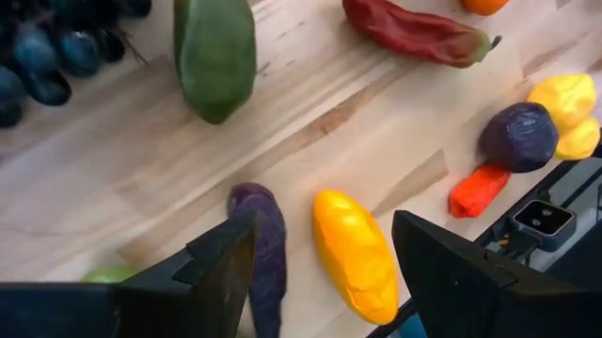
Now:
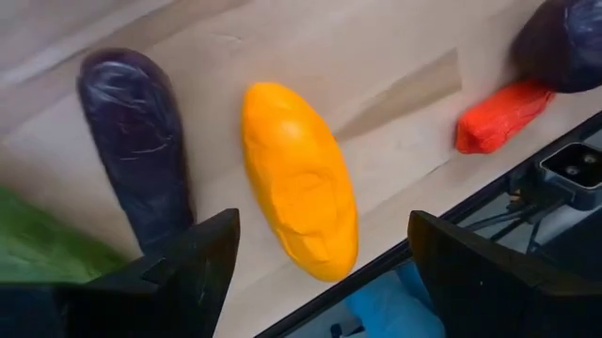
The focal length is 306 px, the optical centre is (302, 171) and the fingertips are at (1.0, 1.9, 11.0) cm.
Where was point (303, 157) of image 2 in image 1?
[362, 240]
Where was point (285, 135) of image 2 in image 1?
[349, 226]
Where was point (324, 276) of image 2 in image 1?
[379, 320]
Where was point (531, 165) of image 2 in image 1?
[507, 219]
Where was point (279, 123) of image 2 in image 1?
[344, 218]
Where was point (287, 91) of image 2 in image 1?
[345, 195]
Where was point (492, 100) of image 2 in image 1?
[470, 180]
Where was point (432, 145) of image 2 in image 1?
[434, 213]
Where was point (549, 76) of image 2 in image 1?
[504, 163]
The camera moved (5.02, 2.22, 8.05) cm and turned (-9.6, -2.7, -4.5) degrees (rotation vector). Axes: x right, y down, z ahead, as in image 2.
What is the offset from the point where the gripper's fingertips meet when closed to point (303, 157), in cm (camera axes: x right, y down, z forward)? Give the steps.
Same point in image 1: (362, 240)
Lens distortion: small
Corrected for the turn = (362, 240) rotated by (9.6, 2.7, 4.5) degrees = (372, 193)
Disparity in x = 372 - 303 = 69 px
Pixels from centre = 372 - 302 = 70 px
Depth = (focal length * move right - pixels from centre * move ahead) / disparity = (306 * 5.02 - 70 * 8.05) / 69 = (1536.12 - 563.5) / 69 = 972.62 / 69 = 14.1 cm
Right of the camera = (x - centre x) * depth / focal length = (303 - 302) * 14.1 / 306 = 0.0 cm
Down from the camera = (y - centre y) * depth / focal length = (157 - 171) * 14.1 / 306 = -0.6 cm
From the fingertips = (right, down, depth) - fingertips = (0.0, -0.6, 14.1) - (1.0, 1.9, 11.0) = (-1.0, -2.5, 3.1) cm
If I closed now, would that point be between the fingertips? no
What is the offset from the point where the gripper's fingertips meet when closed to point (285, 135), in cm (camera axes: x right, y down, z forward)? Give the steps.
Same point in image 1: (349, 226)
Lens distortion: small
Corrected for the turn = (349, 226) rotated by (9.6, 2.7, 4.5) degrees = (361, 178)
Disparity in x = 361 - 285 = 76 px
Pixels from centre = 361 - 302 = 59 px
Depth = (focal length * move right - pixels from centre * move ahead) / disparity = (306 * 5.02 - 59 * 8.05) / 76 = (1536.12 - 474.95) / 76 = 1061.17 / 76 = 14.0 cm
Right of the camera = (x - centre x) * depth / focal length = (285 - 302) * 14.0 / 306 = -0.8 cm
Down from the camera = (y - centre y) * depth / focal length = (135 - 171) * 14.0 / 306 = -1.6 cm
From the fingertips = (right, down, depth) - fingertips = (-0.8, -1.6, 14.0) - (1.0, 1.9, 11.0) = (-1.8, -3.5, 3.0) cm
If I closed now, would that point be between the fingertips? no
